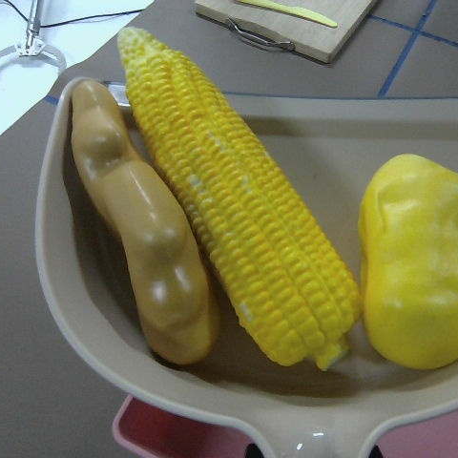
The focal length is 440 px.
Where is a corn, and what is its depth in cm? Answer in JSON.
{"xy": [293, 293], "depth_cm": 15.9}
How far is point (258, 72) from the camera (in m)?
0.637
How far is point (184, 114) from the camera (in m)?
0.178
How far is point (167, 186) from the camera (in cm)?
17.7
